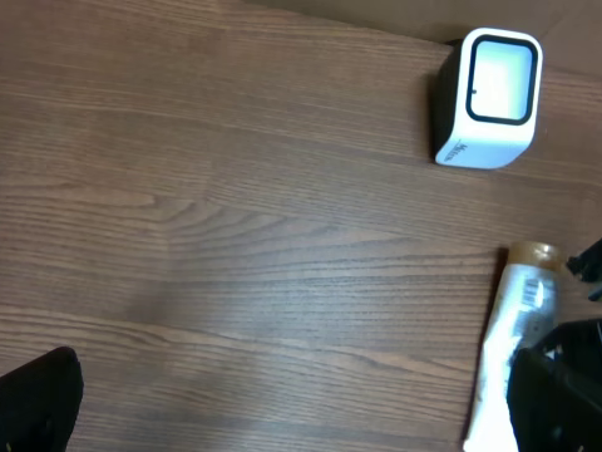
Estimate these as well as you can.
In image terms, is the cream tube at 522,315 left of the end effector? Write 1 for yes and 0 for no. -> 0
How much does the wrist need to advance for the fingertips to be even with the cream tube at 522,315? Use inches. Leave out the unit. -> 9.9
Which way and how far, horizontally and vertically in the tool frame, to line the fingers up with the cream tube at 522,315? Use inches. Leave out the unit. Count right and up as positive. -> (9.1, -7.2)
